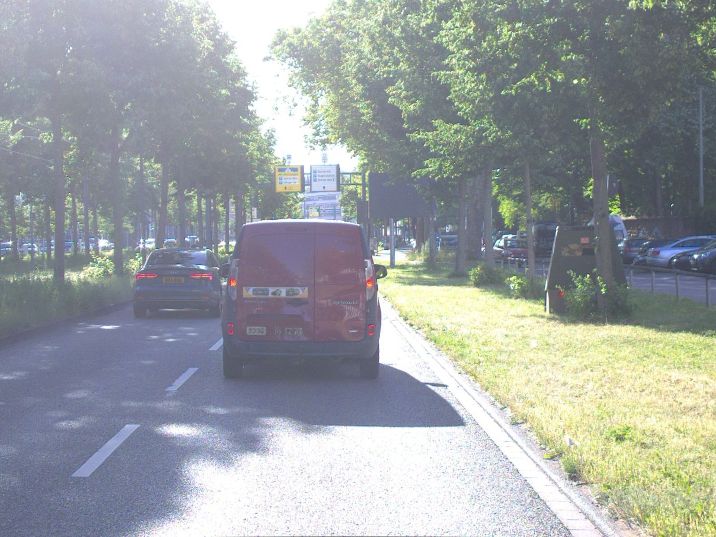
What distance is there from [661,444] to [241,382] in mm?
6115

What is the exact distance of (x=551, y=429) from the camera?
12.0 m

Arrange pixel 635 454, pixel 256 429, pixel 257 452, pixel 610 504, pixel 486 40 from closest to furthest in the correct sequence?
pixel 610 504
pixel 635 454
pixel 257 452
pixel 256 429
pixel 486 40

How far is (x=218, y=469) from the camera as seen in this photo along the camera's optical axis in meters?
10.5

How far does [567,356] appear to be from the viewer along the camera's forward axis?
19554 mm

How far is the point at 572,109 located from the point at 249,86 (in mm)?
14175

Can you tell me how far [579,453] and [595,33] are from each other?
16683 mm

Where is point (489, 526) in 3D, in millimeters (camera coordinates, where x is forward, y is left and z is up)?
(8470, -728, -1414)

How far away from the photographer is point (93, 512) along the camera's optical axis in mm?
8792

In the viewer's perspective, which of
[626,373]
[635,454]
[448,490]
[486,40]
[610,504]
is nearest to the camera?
[610,504]

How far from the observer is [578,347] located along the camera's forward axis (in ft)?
69.4

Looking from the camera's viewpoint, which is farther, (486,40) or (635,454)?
(486,40)

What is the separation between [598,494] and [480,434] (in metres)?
3.28

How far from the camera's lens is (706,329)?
24235mm

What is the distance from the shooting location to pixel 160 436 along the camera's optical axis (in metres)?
12.2

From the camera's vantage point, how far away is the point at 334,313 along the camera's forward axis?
52.6ft

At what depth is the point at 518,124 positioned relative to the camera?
33981mm

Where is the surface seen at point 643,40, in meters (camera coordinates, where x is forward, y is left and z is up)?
(23.01, -4.28, 3.39)

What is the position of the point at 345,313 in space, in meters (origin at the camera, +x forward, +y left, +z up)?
(16.04, 0.13, -0.47)

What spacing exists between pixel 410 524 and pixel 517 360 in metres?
10.4

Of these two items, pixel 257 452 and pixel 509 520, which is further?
pixel 257 452

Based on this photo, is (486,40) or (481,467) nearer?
(481,467)

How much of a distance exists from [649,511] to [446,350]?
1390 cm
